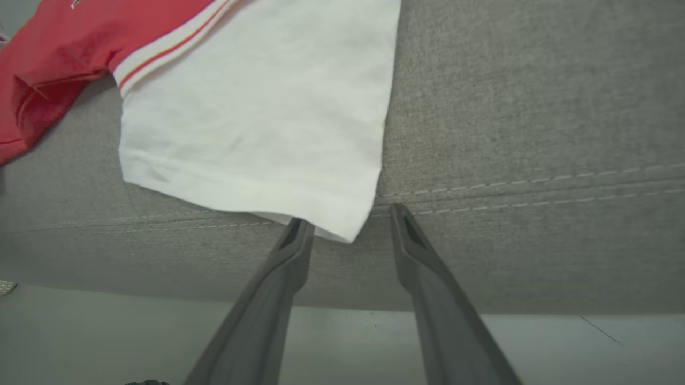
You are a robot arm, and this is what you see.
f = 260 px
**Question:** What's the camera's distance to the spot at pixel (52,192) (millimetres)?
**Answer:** Depth: 174 mm.

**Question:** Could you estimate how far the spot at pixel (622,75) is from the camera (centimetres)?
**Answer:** It's about 7.6 cm away.

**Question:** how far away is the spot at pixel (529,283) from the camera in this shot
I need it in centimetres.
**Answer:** Maybe 10.5 cm.

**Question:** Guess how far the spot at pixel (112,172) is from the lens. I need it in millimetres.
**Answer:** About 150 mm from the camera.

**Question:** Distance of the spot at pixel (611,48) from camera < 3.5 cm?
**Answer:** No.

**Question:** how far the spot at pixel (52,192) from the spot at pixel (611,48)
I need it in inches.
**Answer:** Roughly 11.8 in.

